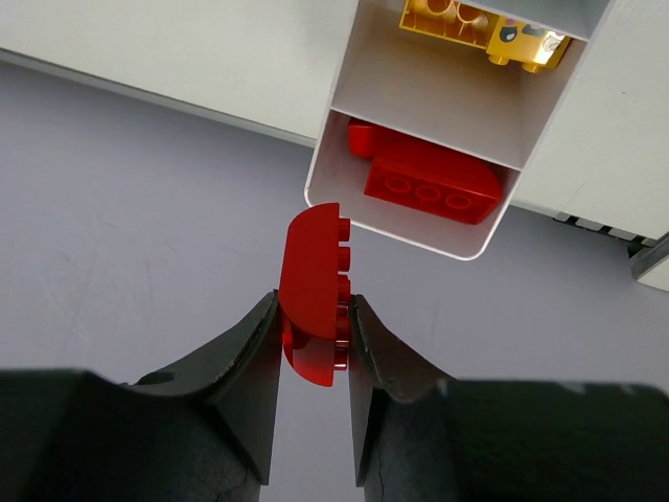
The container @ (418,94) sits 0.200 m from the camera.
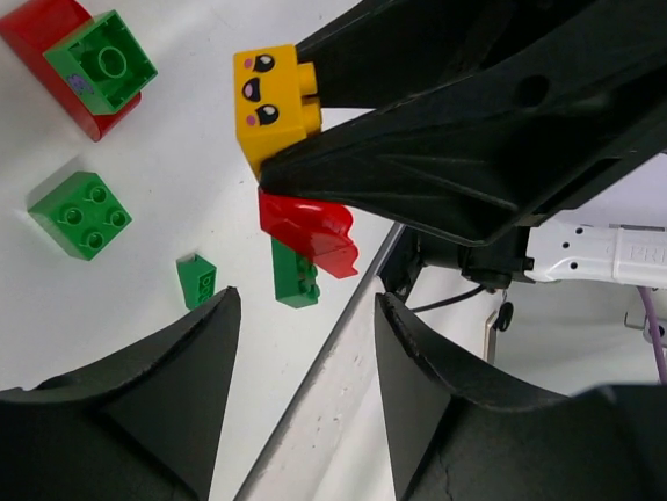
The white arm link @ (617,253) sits 0.432 m from the camera.
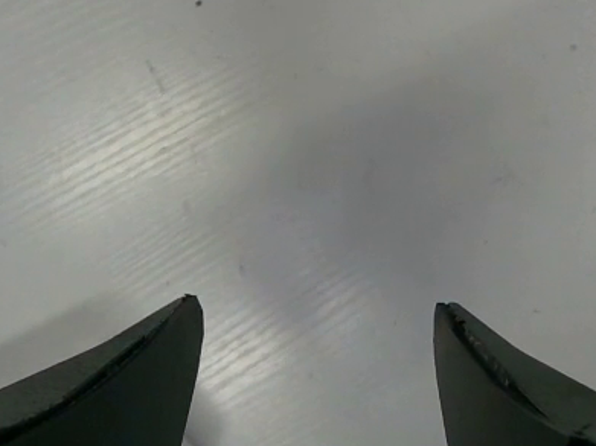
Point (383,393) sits 0.323 m from the camera.
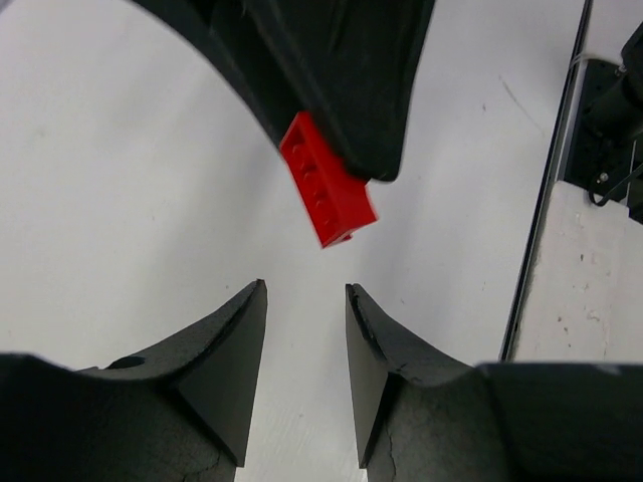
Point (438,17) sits 0.532 m from the camera.
